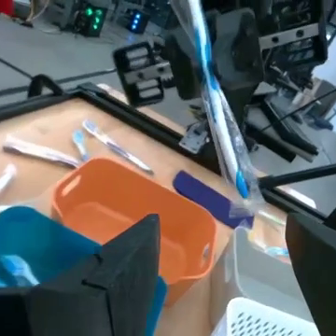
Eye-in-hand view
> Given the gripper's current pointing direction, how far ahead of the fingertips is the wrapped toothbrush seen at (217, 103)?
0.101 m.
